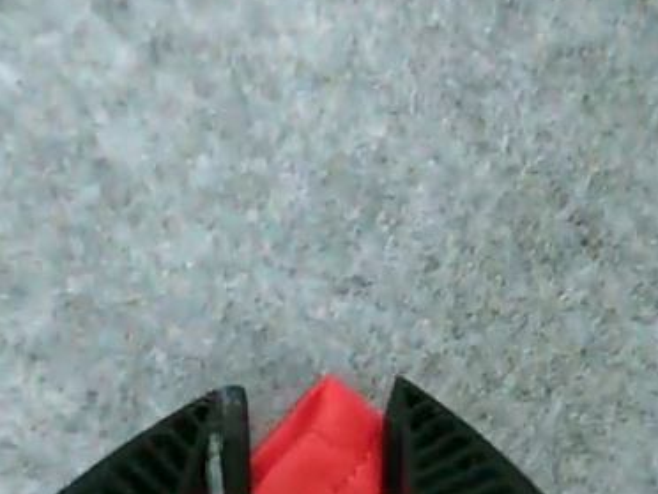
How far away from the viewer does the spot at pixel (577, 149) sit? (Unit: centimeters)
=> around 14.7cm
How far away from the viewer does the spot at pixel (508, 135) sit? (Unit: centimeters)
=> around 14.2cm
How far away from the viewer does the spot at pixel (13, 78) sit? (Unit: centimeters)
=> around 11.6cm
How far away from the viewer does the spot at pixel (542, 293) sit? (Unit: centimeters)
=> around 14.4cm
How far away from the viewer does the spot at pixel (239, 379) sit? (Unit: centimeters)
=> around 12.5cm
How far away from the viewer does the spot at pixel (144, 146) sit? (Unit: centimeters)
=> around 12.1cm
I want to know how far the spot at pixel (18, 459) is from the camera. (Unit: centimeters)
=> around 11.4cm
